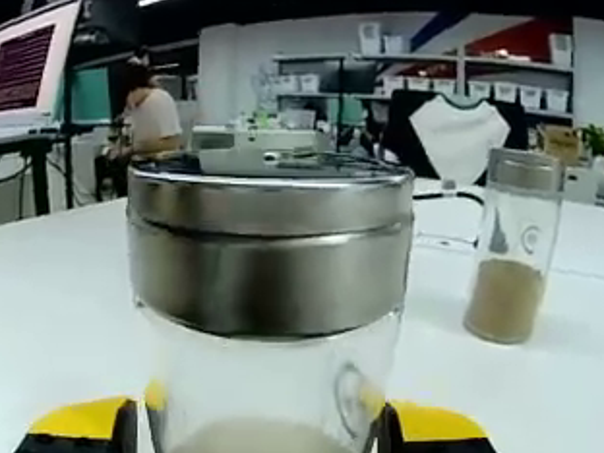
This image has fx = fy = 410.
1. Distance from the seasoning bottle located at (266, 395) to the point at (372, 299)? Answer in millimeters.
23 mm
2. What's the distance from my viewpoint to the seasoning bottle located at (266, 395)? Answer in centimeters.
6.1 cm
